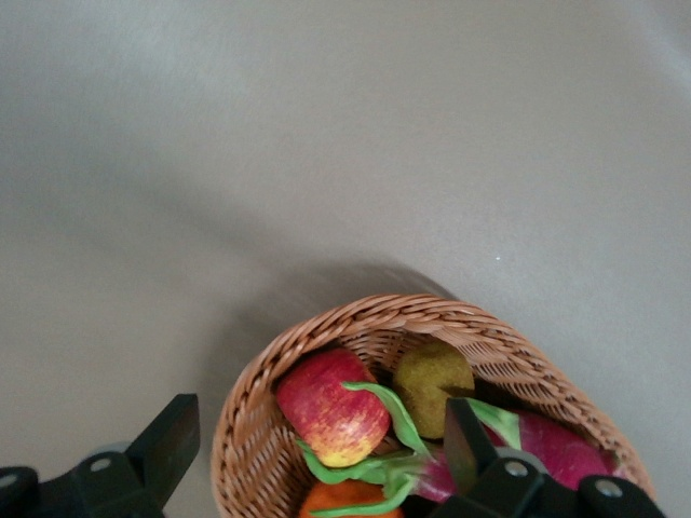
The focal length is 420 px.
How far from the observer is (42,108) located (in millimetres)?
281

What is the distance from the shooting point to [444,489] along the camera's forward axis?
262mm

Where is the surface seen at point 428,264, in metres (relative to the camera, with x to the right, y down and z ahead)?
(0.060, 0.001, 0.318)

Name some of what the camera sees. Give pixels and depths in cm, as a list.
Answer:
- dragon fruit (557, 447): 26.0 cm
- basket (254, 390): 25.6 cm
- apple (333, 406): 24.5 cm

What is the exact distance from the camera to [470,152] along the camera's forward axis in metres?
0.30

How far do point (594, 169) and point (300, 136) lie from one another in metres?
0.22

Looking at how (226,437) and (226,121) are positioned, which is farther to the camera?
(226,121)

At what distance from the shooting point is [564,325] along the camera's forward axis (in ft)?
1.09

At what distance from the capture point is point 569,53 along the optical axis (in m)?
0.30

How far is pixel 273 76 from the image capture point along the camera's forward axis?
287 millimetres

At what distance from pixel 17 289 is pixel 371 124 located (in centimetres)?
28.3

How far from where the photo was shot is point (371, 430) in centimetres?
25.1

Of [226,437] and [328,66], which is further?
[328,66]

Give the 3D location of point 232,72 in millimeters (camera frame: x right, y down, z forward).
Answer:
(-80, -131, 285)

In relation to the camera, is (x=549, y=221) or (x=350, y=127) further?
(x=549, y=221)

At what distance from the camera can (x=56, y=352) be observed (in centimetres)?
31.2

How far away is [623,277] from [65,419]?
1.479 feet

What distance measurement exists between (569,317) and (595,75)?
18.3 cm
